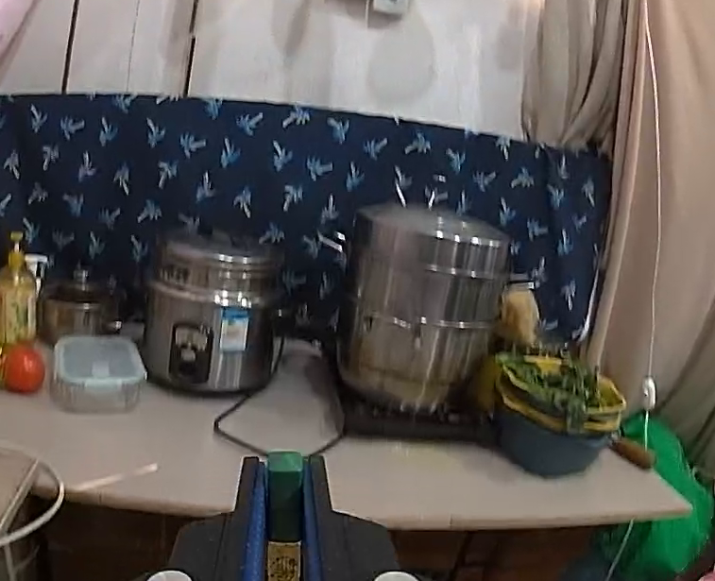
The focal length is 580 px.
Prompt: camera to the surface at 36,299 distance pls
Answer in a sentence.
Response: The surface at 36,299 sits about 101.2 cm away.

Prompt: The surface at 428,423 or the surface at 607,361, farther from camera? Tell me briefly.
Response: the surface at 607,361

Prompt: How far does the surface at 698,85 lie from the point of view of this shot? Tell me briefly.
Response: About 112.7 cm from the camera.

Prompt: Where along the depth axis is the surface at 73,109, counting from the camera? Answer in a sentence.
Response: I'd estimate 107.5 cm.

Prompt: Need to know the nearer one: the surface at 467,13 or the surface at 12,348. Tell me briefly.
Response: The surface at 12,348, I think.

Prompt: Find the distance between the surface at 698,85 and the surface at 73,109. Answer in a sentence.
Response: My estimate is 139.6 cm.

Prompt: how far between the surface at 428,423 and the surface at 607,361
Tell me briefly.
Response: Estimated: 56.5 cm.

